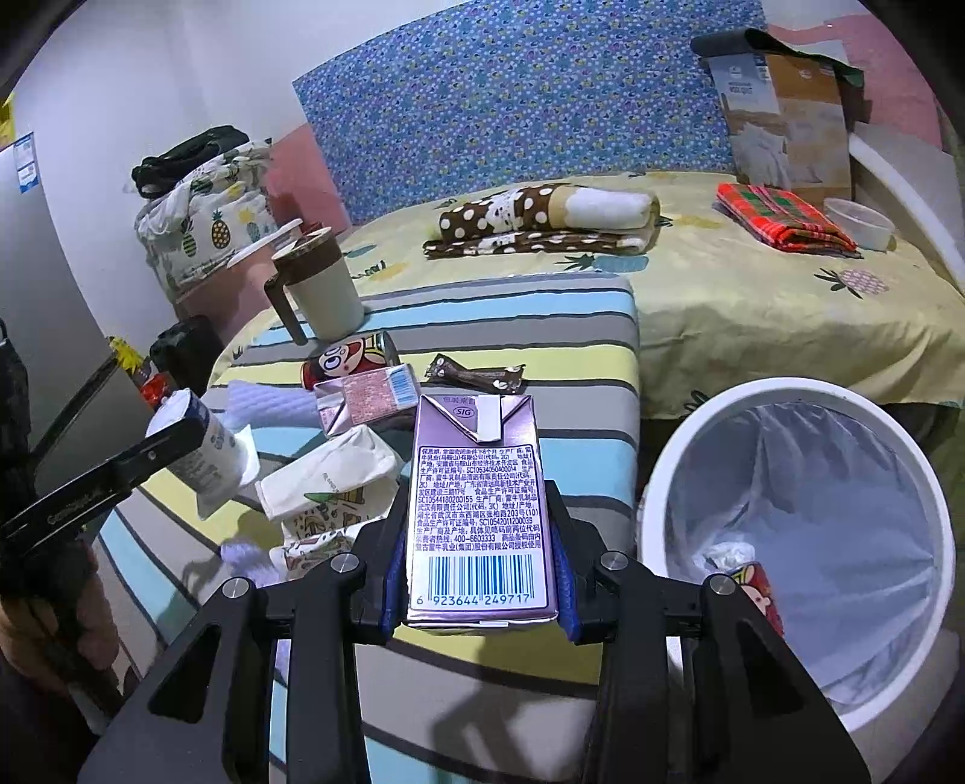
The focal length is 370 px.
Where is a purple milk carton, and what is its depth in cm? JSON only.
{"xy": [477, 507], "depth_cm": 9.6}
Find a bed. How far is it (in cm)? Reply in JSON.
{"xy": [784, 302], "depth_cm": 38.7}
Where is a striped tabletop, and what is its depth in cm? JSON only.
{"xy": [543, 338], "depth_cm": 33.2}
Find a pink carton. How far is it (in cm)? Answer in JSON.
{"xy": [368, 401], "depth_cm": 23.4}
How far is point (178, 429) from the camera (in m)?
0.155
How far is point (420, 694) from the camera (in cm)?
13.7
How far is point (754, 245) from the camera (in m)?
0.523
